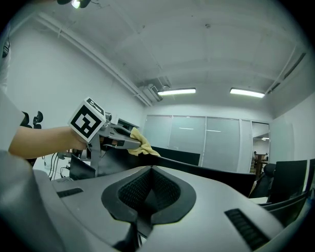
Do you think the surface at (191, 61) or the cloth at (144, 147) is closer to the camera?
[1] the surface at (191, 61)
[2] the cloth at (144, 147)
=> [2]
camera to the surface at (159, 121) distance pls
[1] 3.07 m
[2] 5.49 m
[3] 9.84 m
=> [1]
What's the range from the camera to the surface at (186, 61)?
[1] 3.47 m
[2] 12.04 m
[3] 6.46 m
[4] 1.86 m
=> [4]
